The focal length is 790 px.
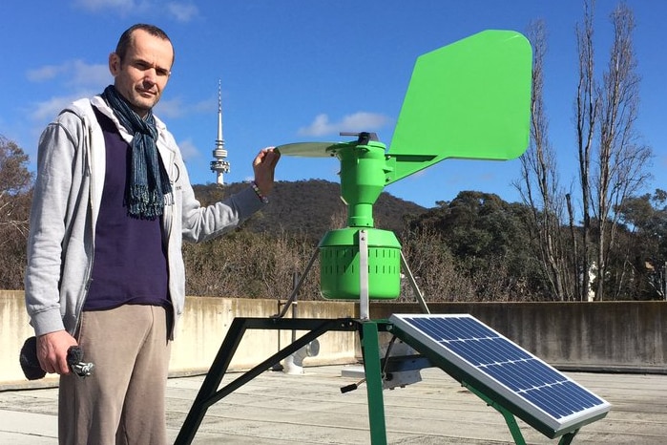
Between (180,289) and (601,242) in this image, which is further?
(601,242)

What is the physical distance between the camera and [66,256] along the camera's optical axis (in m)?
2.11

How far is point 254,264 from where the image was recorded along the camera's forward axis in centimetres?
2328

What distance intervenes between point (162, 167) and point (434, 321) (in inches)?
39.6

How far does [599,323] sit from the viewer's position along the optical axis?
42.8ft

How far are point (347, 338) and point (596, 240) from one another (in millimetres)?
8642

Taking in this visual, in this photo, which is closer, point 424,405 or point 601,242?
point 424,405

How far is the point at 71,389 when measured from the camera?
213 centimetres

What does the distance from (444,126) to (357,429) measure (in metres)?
3.92

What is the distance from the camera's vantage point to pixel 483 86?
9.76ft

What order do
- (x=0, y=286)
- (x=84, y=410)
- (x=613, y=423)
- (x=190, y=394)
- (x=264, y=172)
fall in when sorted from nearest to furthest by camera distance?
(x=84, y=410) → (x=264, y=172) → (x=613, y=423) → (x=190, y=394) → (x=0, y=286)

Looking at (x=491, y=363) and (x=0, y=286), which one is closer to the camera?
(x=491, y=363)

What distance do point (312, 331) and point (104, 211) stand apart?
775 mm

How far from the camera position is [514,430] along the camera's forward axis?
307 centimetres

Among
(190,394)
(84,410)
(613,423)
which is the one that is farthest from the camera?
(190,394)

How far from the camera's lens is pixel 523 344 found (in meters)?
13.6

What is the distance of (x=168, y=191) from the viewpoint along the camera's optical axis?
7.78 ft

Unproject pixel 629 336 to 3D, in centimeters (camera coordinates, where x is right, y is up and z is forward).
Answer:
(483, -186, 1285)

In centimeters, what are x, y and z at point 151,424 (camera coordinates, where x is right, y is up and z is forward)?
(-53, -58, 227)

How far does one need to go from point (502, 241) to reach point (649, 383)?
892 inches

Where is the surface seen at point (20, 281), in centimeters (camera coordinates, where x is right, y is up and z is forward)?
(-719, -135, 1808)

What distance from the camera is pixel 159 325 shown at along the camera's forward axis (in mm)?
2260

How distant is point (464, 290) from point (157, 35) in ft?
68.6
